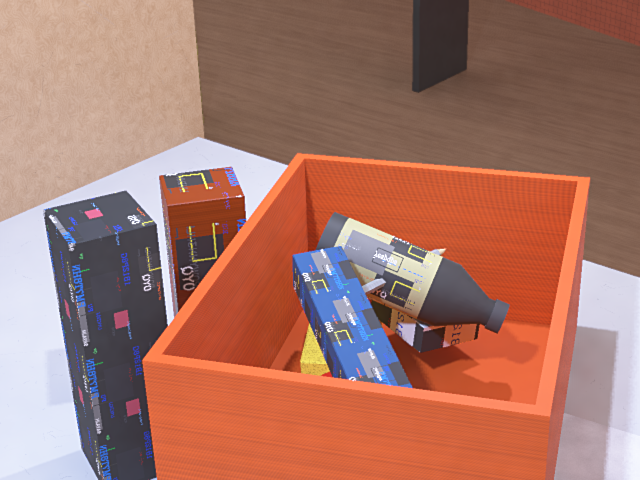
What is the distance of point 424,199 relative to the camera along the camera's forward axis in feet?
3.768

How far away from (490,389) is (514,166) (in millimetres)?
2546

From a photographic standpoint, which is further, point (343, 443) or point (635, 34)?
point (635, 34)

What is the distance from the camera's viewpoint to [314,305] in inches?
37.48

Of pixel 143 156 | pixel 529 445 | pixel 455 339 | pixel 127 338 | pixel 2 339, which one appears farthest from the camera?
pixel 143 156

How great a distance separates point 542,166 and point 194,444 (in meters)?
2.828

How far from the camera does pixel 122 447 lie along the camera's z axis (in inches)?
37.37

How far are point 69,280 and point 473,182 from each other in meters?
0.437

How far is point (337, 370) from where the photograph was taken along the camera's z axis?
2.992 ft

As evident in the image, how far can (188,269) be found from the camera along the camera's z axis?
106.7 cm

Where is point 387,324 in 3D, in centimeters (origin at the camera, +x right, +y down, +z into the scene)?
(6.7, 8.4, 111.5)

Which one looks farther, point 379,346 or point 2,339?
point 2,339

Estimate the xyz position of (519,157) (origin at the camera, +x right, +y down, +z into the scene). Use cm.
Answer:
(64.3, -26.6, 361.4)

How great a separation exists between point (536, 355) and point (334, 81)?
3.274 meters

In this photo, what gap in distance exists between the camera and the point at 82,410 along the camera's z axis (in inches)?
38.02

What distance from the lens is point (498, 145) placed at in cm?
370.7

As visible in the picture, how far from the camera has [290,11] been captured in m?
5.185
